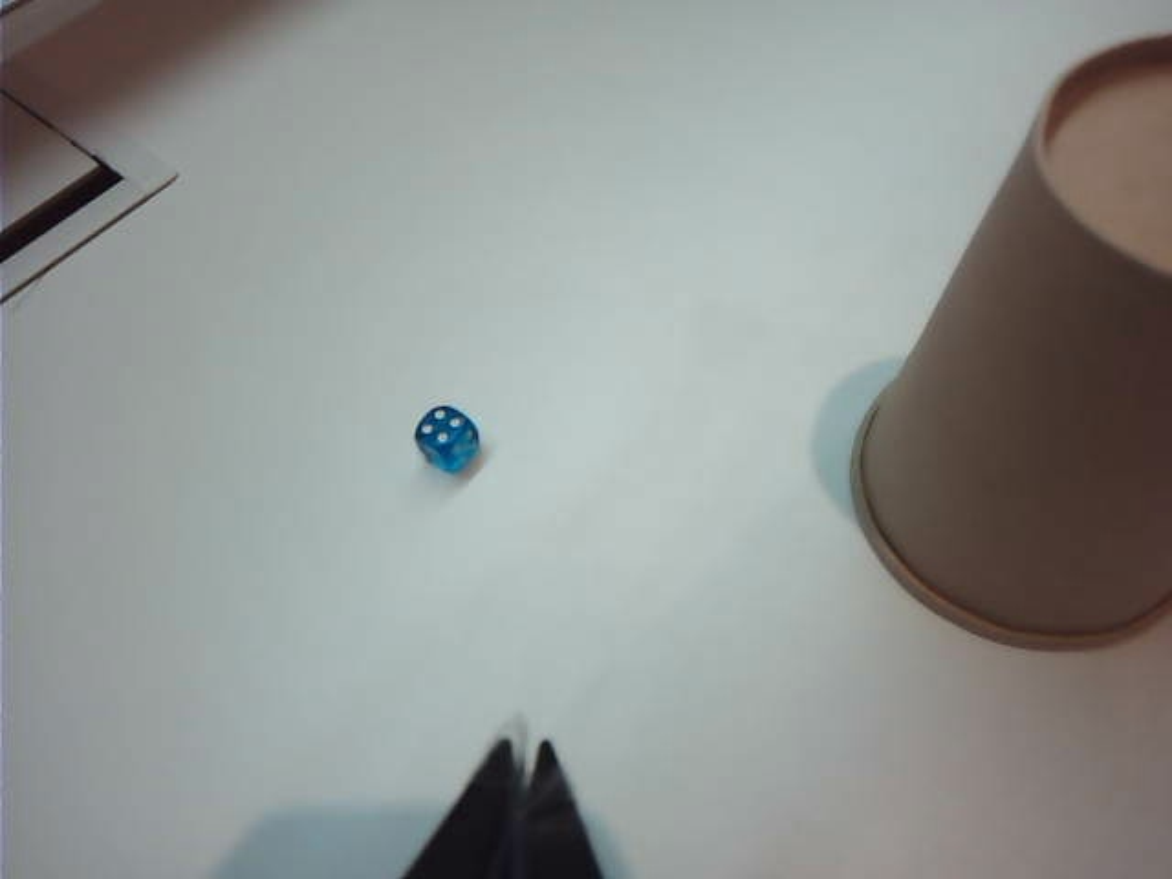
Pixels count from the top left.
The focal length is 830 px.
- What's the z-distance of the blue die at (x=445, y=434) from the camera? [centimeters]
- 20.0 cm
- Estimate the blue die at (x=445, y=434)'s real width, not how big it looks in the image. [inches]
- 0.6 in
